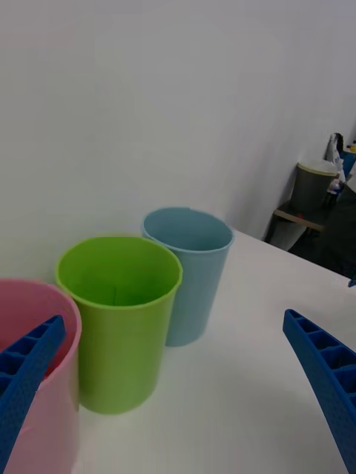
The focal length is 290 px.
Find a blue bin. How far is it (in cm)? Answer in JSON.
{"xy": [200, 284], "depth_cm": 48.3}
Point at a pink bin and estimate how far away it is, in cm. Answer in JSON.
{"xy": [50, 433], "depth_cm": 27.8}
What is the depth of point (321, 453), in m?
0.413
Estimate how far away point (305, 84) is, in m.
1.136
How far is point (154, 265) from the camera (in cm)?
45.1
